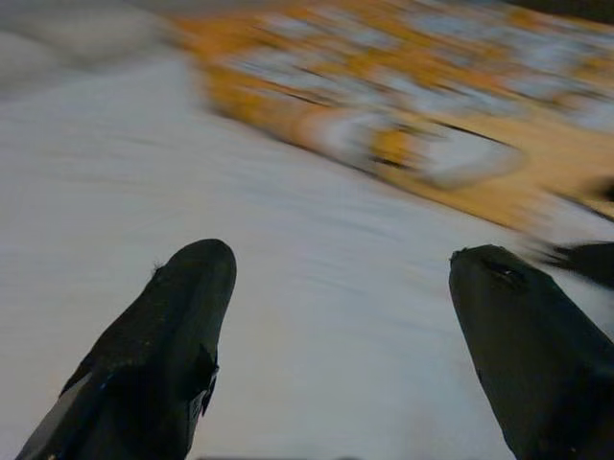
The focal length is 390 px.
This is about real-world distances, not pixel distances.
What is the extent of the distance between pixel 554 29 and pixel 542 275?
45.67 inches

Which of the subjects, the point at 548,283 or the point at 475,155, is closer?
the point at 548,283

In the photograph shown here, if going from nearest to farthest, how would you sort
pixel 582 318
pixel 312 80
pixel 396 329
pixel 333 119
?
1. pixel 582 318
2. pixel 396 329
3. pixel 333 119
4. pixel 312 80

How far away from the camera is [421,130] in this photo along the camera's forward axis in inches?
21.26

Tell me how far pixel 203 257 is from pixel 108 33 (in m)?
1.060

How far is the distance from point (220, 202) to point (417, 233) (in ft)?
0.793

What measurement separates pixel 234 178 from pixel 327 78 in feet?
1.226

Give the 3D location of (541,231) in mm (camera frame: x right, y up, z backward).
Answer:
(226, 1, -387)

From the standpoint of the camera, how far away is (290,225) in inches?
17.80

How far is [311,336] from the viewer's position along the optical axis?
33.4cm

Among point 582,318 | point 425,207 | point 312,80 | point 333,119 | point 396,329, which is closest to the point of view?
point 582,318

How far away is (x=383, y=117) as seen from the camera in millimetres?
568

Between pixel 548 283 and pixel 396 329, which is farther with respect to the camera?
pixel 396 329

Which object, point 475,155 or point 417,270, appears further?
point 475,155

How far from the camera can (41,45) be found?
2.886 feet

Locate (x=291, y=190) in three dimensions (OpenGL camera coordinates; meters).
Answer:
(-0.026, 0.054, -0.505)

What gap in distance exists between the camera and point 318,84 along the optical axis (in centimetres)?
76.0

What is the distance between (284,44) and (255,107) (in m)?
0.445

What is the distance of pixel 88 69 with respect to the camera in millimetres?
907

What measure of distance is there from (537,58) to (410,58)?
267mm

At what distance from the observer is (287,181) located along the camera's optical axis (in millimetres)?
522

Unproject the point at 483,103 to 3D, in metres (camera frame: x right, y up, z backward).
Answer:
(0.287, 0.218, -0.657)

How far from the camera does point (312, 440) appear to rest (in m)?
0.273
